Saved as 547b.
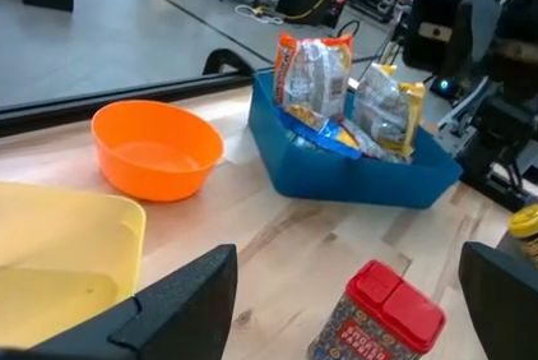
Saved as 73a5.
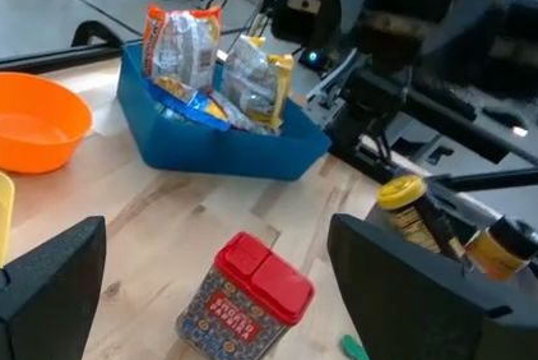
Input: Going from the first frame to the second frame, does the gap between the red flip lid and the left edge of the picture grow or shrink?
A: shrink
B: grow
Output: A
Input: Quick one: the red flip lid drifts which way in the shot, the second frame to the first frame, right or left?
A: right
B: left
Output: A
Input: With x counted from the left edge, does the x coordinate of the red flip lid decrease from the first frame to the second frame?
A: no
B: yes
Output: B
